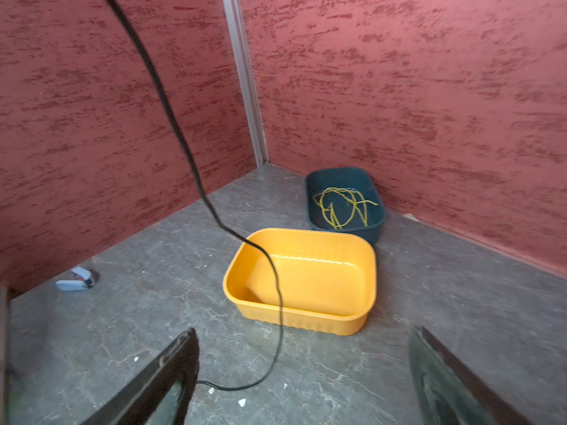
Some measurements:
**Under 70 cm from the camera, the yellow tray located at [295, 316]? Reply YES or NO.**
YES

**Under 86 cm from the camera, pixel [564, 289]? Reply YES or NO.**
YES

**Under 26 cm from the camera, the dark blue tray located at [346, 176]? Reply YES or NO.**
NO

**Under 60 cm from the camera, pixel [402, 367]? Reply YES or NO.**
YES

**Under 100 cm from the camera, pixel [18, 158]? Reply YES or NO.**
YES

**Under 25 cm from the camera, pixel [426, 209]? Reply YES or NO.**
NO

